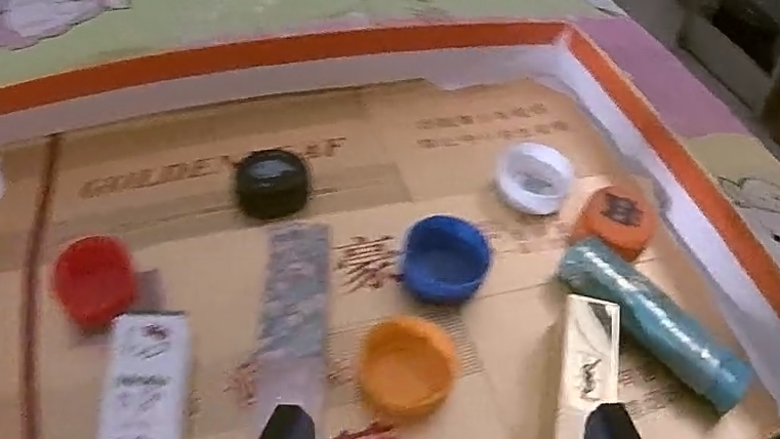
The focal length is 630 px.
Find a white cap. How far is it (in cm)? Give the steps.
Pixel: (534, 177)
Endpoints: (498, 161), (568, 196)
Apparent size = sqrt((568 - 498)^2 + (196 - 161)^2) = 78 px
Physical size: about 3.2 cm
Distance = focal length * physical size / apparent size = 630 * 3.2 / 78 = 25.8 cm
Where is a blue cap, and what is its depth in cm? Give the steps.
Pixel: (447, 257)
Endpoints: (401, 249), (486, 274)
Apparent size = sqrt((486 - 401)^2 + (274 - 249)^2) = 89 px
Physical size: about 3.0 cm
Distance = focal length * physical size / apparent size = 630 * 3.0 / 89 = 21.2 cm
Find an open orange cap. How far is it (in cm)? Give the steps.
Pixel: (406, 365)
Endpoints: (374, 414), (434, 324)
Apparent size = sqrt((434 - 374)^2 + (414 - 324)^2) = 108 px
Physical size: about 3.4 cm
Distance = focal length * physical size / apparent size = 630 * 3.4 / 108 = 19.8 cm
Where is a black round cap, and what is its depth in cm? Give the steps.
Pixel: (271, 186)
Endpoints: (233, 190), (310, 180)
Apparent size = sqrt((310 - 233)^2 + (190 - 180)^2) = 78 px
Physical size: about 2.9 cm
Distance = focal length * physical size / apparent size = 630 * 2.9 / 78 = 23.4 cm
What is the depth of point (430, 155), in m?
0.26
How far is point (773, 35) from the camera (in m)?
1.30
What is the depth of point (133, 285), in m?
0.19
